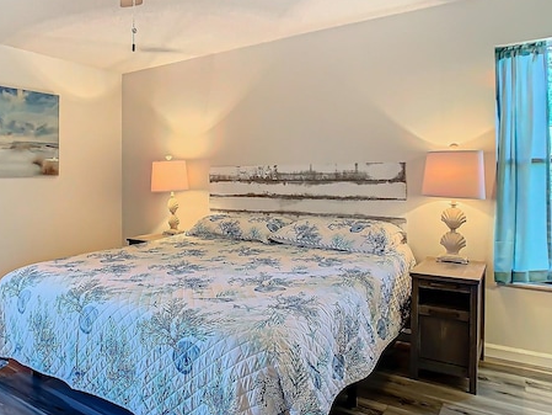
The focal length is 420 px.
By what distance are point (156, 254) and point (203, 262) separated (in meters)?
0.43

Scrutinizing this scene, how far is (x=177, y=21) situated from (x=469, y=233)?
2.72 meters

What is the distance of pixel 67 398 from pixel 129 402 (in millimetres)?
788

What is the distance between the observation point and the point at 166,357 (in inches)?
66.7

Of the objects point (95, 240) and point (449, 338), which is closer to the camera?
point (449, 338)

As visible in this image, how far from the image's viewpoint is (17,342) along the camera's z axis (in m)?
2.26

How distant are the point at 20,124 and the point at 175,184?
160 centimetres

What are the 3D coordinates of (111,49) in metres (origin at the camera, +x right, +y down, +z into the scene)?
(-1.63, -1.55, 3.92)

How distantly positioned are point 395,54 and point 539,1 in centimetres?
93

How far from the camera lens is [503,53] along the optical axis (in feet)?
9.89

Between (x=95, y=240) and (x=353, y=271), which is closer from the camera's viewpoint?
(x=353, y=271)

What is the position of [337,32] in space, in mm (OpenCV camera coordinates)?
(507, -1471, 3532)

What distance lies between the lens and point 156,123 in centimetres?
466

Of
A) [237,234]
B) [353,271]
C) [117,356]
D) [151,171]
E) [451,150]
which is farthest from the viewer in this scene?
[151,171]

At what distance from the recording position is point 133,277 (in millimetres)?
2204

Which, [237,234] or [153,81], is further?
[153,81]

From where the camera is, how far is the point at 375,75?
135 inches

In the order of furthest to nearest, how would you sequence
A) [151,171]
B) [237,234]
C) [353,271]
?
[151,171] → [237,234] → [353,271]

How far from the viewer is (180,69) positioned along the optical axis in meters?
4.44

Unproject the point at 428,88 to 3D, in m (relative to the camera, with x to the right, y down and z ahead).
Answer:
(1.13, -0.90, 3.25)

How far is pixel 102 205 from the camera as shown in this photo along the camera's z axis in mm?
4805

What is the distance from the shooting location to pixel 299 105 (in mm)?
3761

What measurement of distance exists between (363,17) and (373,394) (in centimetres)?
268
